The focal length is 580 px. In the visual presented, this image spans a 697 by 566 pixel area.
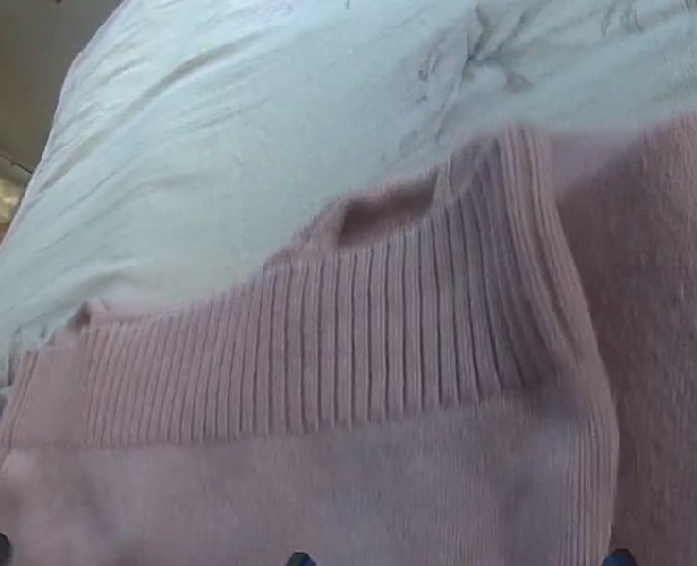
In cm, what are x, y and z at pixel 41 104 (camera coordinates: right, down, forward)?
(-133.2, -82.0, 218.1)

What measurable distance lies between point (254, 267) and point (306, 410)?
10.5 cm

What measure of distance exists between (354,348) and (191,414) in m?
0.103

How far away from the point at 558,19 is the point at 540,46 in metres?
0.020

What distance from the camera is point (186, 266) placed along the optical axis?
36.1 centimetres

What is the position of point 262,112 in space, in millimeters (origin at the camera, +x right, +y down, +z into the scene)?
(-64, -122, 401)

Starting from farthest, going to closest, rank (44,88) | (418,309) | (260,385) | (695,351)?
(44,88) → (260,385) → (418,309) → (695,351)

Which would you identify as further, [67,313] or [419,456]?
[67,313]

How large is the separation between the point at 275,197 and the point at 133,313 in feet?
0.382

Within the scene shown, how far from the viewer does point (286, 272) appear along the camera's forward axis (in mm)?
272

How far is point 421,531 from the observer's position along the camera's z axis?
180 millimetres

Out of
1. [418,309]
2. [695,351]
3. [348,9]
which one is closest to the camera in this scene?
[695,351]

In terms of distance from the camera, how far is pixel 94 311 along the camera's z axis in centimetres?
37.0

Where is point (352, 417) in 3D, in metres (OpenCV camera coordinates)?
(0.001, 0.050, 0.216)

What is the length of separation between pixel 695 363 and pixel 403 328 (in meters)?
0.108

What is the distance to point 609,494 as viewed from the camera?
0.133 meters

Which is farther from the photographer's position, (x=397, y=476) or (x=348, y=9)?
(x=348, y=9)

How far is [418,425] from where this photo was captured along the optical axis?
0.639ft

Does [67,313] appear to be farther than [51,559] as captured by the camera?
Yes

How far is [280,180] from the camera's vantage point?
0.344 metres

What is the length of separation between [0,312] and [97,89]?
35.0cm

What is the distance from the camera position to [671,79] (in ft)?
0.612

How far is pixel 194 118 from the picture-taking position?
0.459 m
